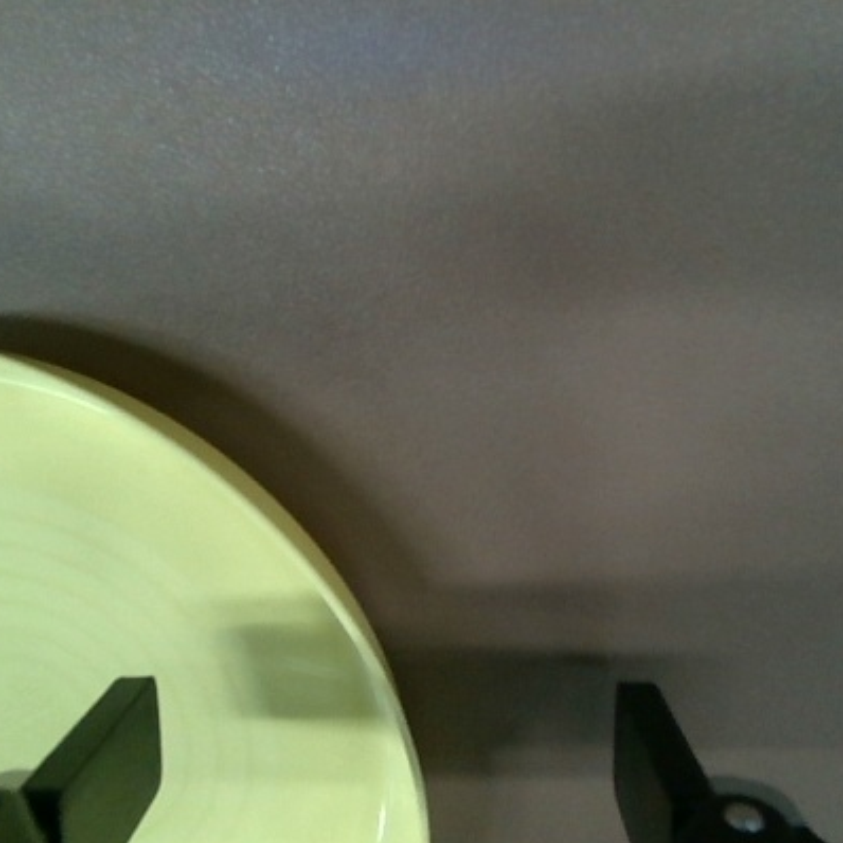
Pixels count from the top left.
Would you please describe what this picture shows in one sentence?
Part of a pale yellow-green plate rests on a plain grey-brown surface, with two dark gripper fingers at the bottom of the view.
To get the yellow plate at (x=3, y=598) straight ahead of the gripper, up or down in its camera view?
To point right at the yellow plate at (x=3, y=598), the image-frame shift for the gripper is up.
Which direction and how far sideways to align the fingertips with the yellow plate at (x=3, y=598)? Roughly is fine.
Taken left-right from the claw, the yellow plate at (x=3, y=598) is located 0.08 meters left.
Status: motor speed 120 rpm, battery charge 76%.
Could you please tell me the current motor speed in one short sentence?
The motor speed is 120 rpm.
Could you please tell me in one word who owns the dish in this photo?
Unknown
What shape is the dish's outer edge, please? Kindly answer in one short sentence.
Its outer edge is curved, like part of a circle.
